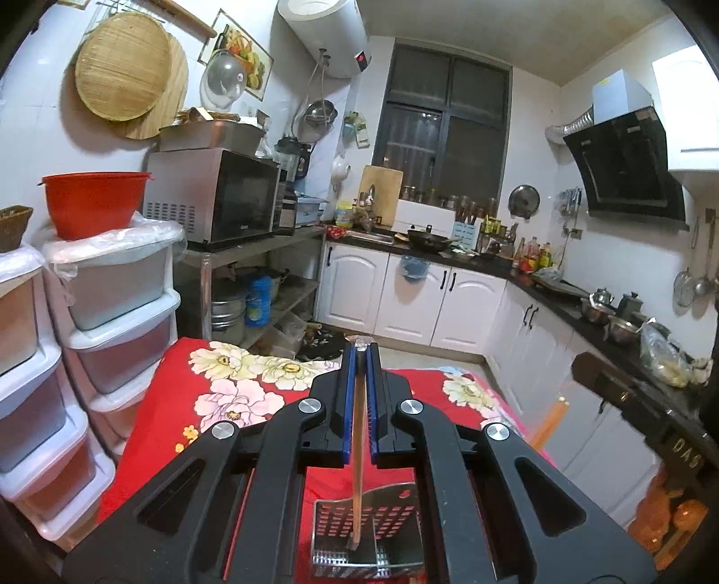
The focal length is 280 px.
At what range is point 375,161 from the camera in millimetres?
2190

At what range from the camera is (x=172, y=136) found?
614 mm

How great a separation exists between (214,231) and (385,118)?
2.092 metres

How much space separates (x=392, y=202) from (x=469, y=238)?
701 mm

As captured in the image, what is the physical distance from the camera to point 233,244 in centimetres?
78.7

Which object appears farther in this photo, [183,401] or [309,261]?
[309,261]

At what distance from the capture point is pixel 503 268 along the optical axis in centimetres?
176.8

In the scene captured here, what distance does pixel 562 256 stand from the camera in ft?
5.685

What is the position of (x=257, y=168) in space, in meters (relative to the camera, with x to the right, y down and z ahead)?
(-0.332, -0.389, 0.809)

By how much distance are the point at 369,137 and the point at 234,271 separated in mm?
1594

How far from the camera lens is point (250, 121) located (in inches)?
27.30

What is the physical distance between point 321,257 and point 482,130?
1.824 metres

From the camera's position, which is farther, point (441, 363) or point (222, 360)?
point (441, 363)

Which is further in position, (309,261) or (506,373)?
(309,261)

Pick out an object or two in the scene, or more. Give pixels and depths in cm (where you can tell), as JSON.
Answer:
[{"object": "thin wooden-looking stick", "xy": [358, 471]}, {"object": "red floral cloth", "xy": [179, 431], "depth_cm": 34.6}, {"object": "perforated metal utensil holder", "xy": [396, 507], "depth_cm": 22.2}]

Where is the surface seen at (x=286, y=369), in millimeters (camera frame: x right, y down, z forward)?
(-160, 181, 578)

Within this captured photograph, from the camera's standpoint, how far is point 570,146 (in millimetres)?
1230

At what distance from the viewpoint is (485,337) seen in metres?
1.811
